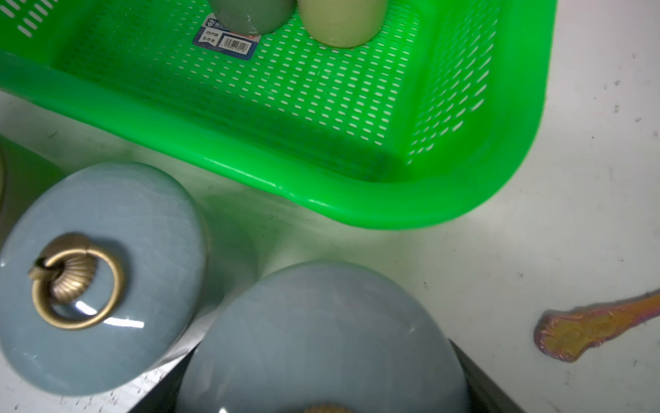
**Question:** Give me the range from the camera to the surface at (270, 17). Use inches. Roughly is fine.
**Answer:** Its depth is about 8 in.

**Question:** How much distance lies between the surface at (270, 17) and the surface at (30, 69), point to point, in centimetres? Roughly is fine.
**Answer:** Somewhere around 16 cm.

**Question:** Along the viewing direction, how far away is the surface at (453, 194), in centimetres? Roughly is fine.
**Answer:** I'd say 9 cm.

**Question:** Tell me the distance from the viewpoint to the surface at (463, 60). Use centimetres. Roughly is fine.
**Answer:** Estimated at 15 cm.

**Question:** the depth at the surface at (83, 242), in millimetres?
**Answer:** Its depth is about 82 mm.

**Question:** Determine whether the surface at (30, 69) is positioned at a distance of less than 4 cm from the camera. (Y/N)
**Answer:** N

